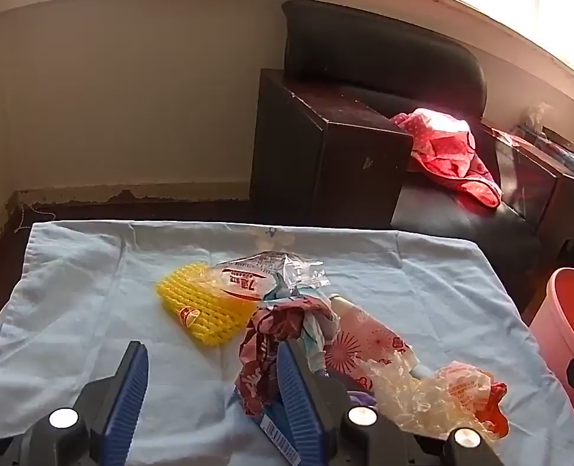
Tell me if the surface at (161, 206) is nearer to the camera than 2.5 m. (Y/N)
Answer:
Y
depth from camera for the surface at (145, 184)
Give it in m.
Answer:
That's 1.331 m.
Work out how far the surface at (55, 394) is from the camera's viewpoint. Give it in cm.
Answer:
I'd say 19.1 cm.
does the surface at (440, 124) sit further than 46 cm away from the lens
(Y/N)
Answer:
Y
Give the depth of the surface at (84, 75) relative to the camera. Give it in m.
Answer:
Maybe 1.012 m.
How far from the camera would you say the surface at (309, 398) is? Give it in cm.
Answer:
Depth: 8.5 cm.
